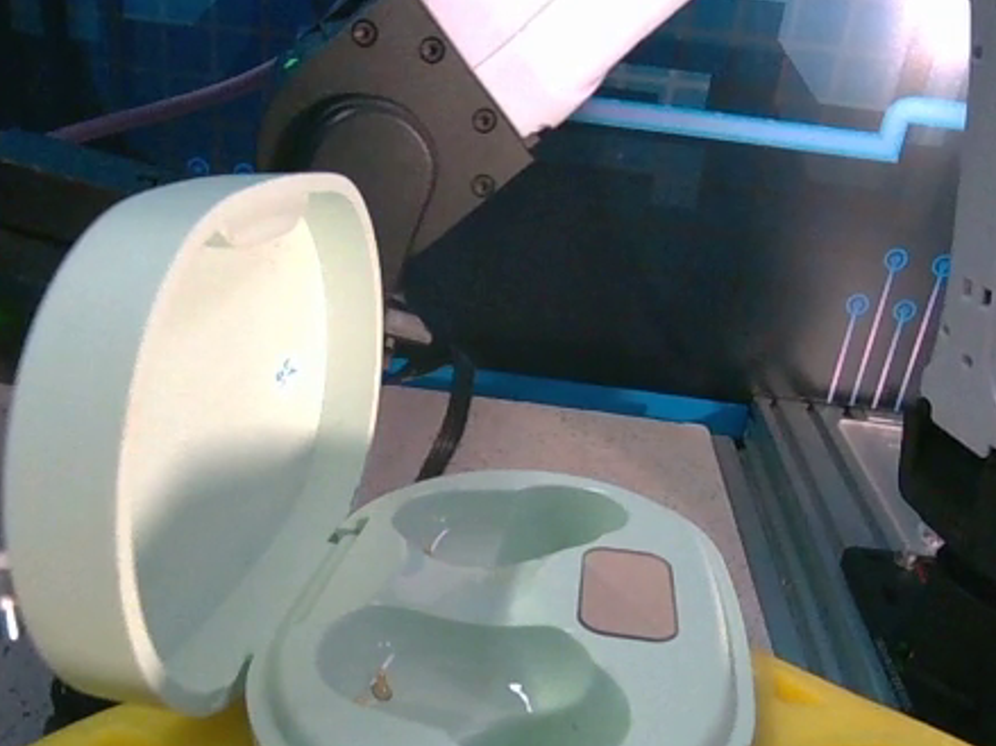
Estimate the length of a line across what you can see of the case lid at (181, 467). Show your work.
Real span: about 4.2 cm
Edge pixels: (137, 698), (238, 178)
Span in pixels = sqrt((238 - 137)^2 + (698 - 178)^2) = 530 px
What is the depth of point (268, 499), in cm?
9.6
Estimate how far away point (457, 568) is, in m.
0.087
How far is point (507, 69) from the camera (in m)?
0.228
